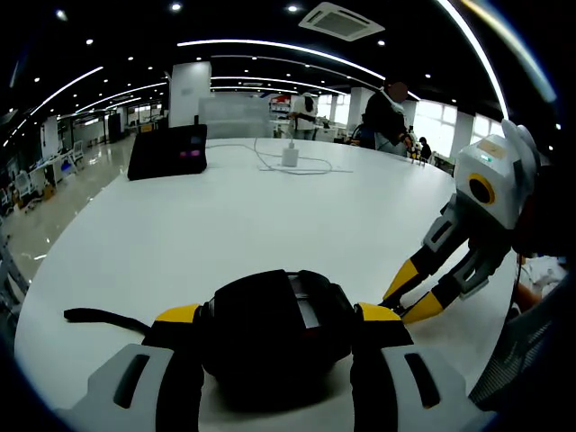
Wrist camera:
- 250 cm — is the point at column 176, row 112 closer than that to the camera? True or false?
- false
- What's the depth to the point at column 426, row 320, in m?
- roughly 0.142 m
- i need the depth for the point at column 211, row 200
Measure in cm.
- roughly 32.6 cm
